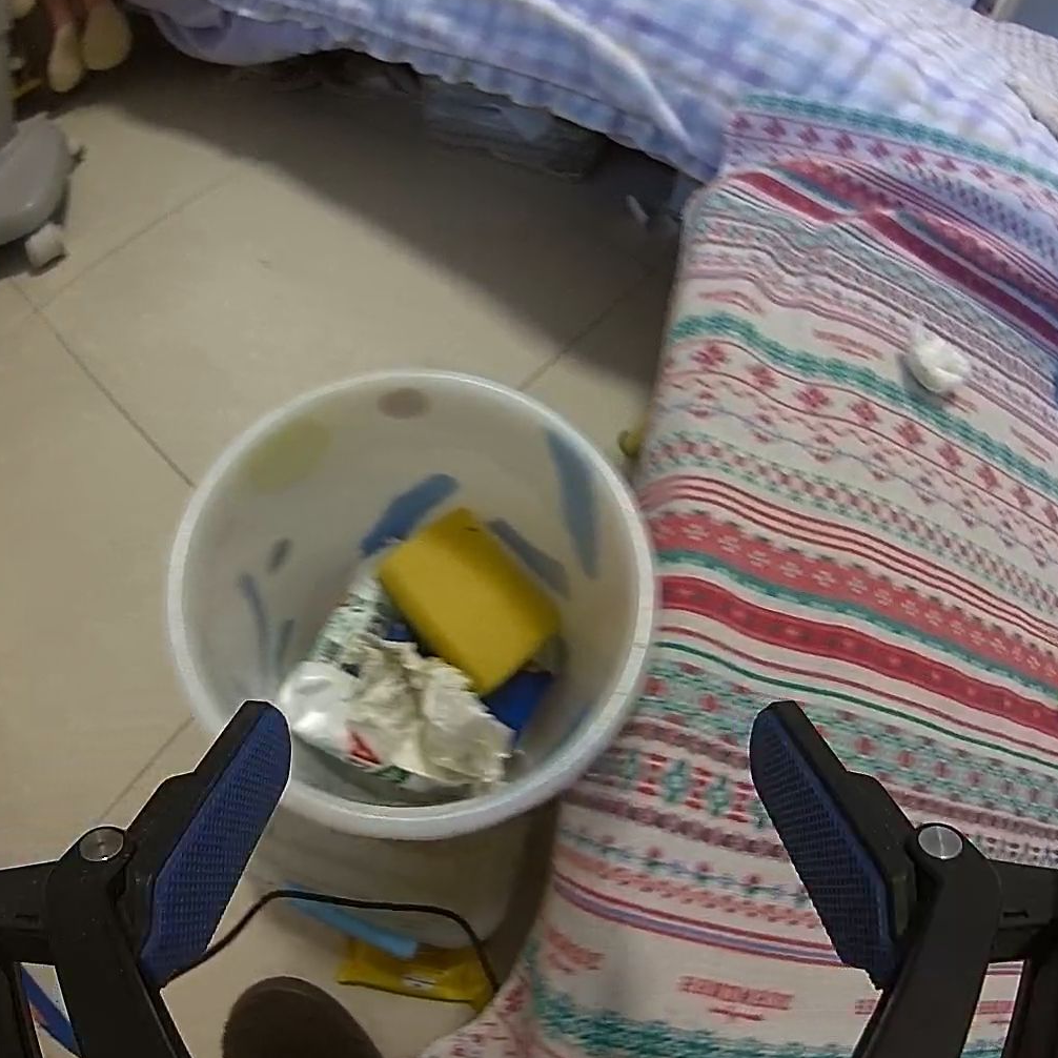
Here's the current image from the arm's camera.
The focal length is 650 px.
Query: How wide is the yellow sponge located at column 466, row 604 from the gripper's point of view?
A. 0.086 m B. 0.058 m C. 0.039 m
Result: A. 0.086 m
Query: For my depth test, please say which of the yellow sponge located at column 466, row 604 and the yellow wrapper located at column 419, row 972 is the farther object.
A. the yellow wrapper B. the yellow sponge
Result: A. the yellow wrapper
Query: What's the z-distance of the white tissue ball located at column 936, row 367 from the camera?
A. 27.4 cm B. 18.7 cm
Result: A. 27.4 cm
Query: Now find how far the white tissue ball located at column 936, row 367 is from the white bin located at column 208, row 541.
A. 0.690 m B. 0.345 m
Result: B. 0.345 m
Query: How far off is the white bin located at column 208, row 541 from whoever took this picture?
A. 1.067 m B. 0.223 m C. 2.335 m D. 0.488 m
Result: B. 0.223 m
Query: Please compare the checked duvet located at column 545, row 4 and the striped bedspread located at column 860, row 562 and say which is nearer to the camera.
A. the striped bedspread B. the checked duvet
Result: A. the striped bedspread
